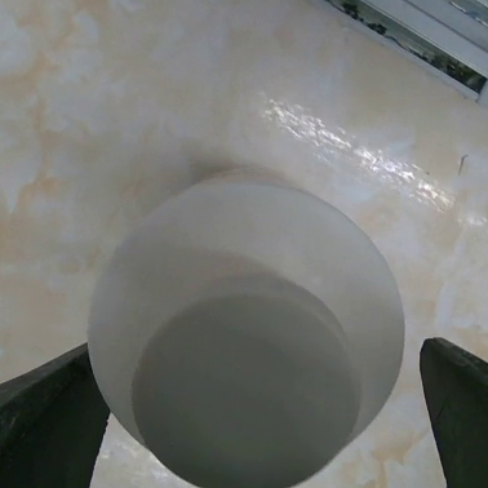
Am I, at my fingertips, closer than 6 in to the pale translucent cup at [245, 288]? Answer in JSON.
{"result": true}
